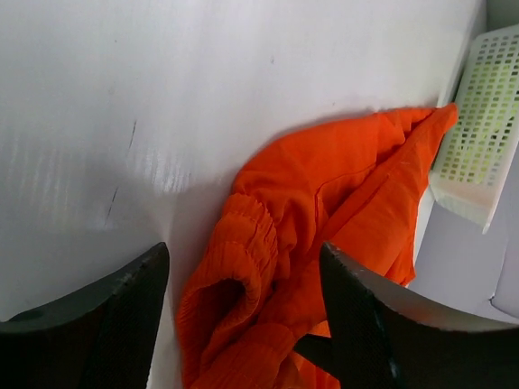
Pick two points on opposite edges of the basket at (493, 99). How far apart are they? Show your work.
True size ≈ 30.6 cm
Edges: (457, 213), (517, 25)
Apparent size = sqrt((517 - 457)^2 + (213 - 25)^2) = 197 px
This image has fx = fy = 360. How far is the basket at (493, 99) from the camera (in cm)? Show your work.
Distance = focal length * true size / apparent size = 360 * 30.6 / 197 = 55.9 cm
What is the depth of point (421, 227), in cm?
71.9
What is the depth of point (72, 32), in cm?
10.0
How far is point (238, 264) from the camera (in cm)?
14.3
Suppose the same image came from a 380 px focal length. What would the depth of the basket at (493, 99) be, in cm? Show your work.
Distance = focal length * true size / apparent size = 380 * 30.6 / 197 = 59.0 cm
